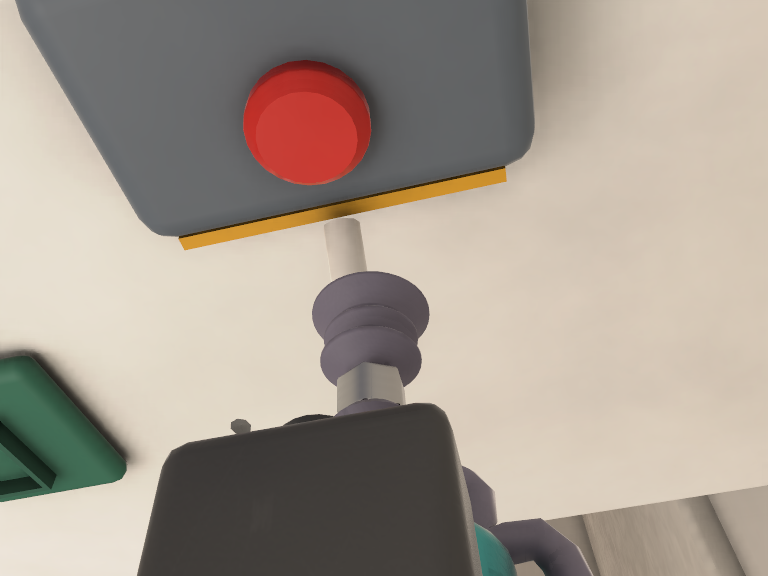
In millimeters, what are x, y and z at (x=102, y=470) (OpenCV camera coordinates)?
(-154, 100, 347)

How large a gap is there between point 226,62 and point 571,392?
0.26 meters

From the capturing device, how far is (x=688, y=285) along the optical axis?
11.75 inches

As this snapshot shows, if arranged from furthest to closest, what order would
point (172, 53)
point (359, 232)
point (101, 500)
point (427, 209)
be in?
1. point (101, 500)
2. point (427, 209)
3. point (359, 232)
4. point (172, 53)

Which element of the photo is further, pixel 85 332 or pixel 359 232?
pixel 85 332

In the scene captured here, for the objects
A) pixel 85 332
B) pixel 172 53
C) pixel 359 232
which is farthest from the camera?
pixel 85 332

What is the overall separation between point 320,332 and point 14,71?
0.521ft

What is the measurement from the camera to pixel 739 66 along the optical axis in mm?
228

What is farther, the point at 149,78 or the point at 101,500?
the point at 101,500

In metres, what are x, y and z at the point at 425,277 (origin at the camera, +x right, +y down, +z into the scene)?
(0.019, -0.005, 0.286)

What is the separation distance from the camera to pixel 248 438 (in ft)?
0.22

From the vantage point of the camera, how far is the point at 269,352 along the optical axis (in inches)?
12.34

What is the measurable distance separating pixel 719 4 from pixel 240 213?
0.570ft

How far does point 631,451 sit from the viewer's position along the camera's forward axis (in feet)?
1.28

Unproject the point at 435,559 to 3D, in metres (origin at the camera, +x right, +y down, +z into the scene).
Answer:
(0.004, 0.023, 0.054)

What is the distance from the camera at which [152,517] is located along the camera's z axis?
63mm

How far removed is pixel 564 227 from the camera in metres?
0.27

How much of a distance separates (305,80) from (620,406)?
0.27m

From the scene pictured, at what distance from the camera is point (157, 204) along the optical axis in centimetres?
20.0

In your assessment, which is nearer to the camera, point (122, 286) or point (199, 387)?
point (122, 286)

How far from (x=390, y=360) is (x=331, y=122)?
0.08 m

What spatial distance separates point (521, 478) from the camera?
403 millimetres

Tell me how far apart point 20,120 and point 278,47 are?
11.6cm
